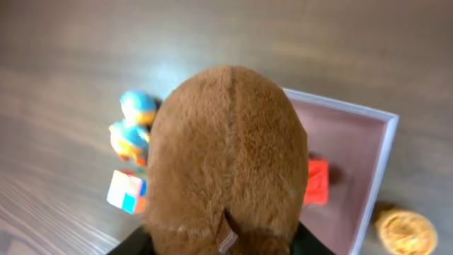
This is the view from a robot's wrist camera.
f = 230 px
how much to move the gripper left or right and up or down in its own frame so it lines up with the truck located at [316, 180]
right 9.8 cm and down 8.2 cm

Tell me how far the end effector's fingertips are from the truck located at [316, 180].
~18.0 cm

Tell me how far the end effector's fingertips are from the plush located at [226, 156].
~2.9 cm

